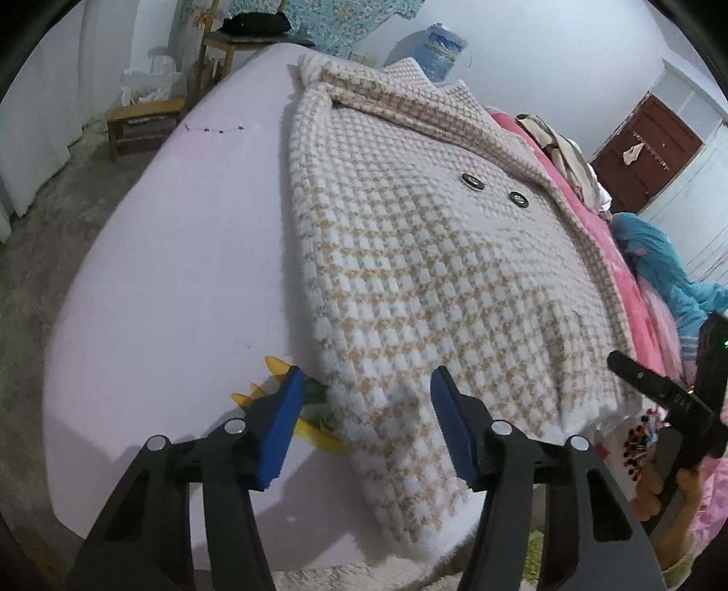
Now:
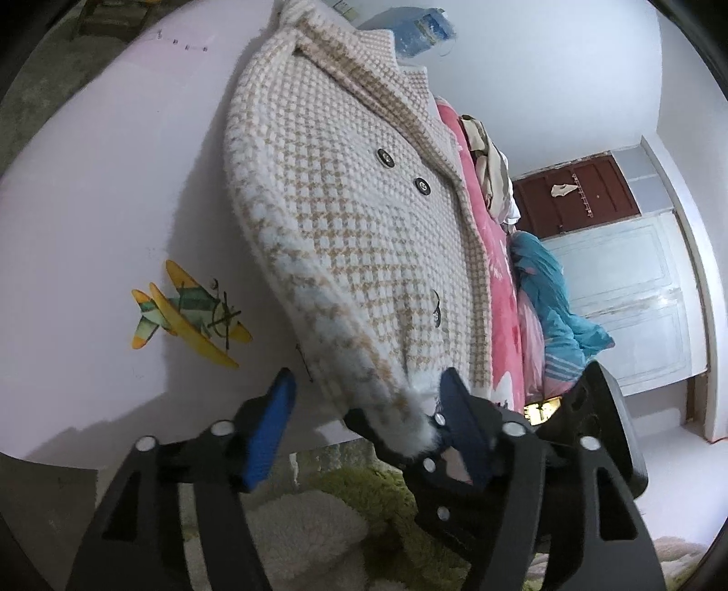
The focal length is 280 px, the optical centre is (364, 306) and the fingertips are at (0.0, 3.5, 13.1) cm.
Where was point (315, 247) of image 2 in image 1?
[439, 299]
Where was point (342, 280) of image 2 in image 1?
[478, 329]
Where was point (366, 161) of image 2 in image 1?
[456, 190]
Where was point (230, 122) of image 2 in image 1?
[294, 193]
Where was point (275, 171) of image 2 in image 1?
[366, 228]
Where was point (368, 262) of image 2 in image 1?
[503, 297]
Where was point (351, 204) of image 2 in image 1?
[464, 236]
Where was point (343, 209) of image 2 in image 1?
[457, 244]
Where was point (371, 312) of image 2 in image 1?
[516, 355]
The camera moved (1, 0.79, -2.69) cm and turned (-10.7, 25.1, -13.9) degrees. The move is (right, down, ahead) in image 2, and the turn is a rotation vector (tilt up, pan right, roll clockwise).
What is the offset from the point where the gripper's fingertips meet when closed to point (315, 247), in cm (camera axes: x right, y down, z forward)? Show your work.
Same point in image 1: (439, 299)
Lens distortion: small
Without the rotation = (439, 299) rotated by (10.7, -25.1, 13.9) degrees = (321, 250)
Parallax in x = 321 − 315 = 6 px, too small to triangulate
Depth by eye ≈ 18.2 cm
Right of the camera ≈ -3.2 cm
Down from the camera ≈ -4.0 cm
Offset = (right, down, depth) − fingertips = (-3.2, -4.0, 18.2) − (0.0, 3.5, 13.1) = (-3.2, -7.5, 5.1) cm
Between the fingers? no
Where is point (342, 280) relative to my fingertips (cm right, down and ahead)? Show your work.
Same point in image 1: (478, 329)
Lens distortion: small
Without the rotation = (478, 329) rotated by (10.7, -25.1, 13.9) degrees = (348, 287)
Parallax in y = 287 − 280 = 7 px, too small to triangulate
Depth by eye ≈ 19.2 cm
Right of the camera = (x − centre x) × depth / focal length = (342 − 364) × 19.2 / 280 = -1.5 cm
Down from the camera = (y − centre y) × depth / focal length = (280 − 306) × 19.2 / 280 = -1.8 cm
Offset = (right, down, depth) − fingertips = (-1.5, -1.8, 19.2) − (0.0, 3.5, 13.1) = (-1.5, -5.3, 6.1) cm
Between the fingers? no
